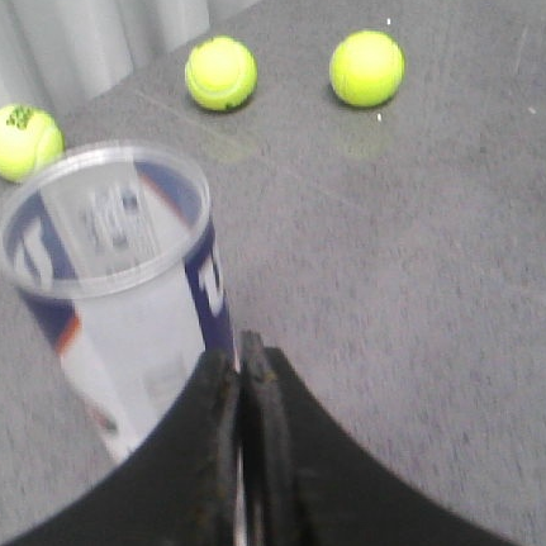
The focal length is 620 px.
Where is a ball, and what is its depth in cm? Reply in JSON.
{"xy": [368, 62], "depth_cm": 54.5}
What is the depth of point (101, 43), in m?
0.637
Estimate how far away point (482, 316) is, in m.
0.410
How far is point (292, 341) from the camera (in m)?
0.409
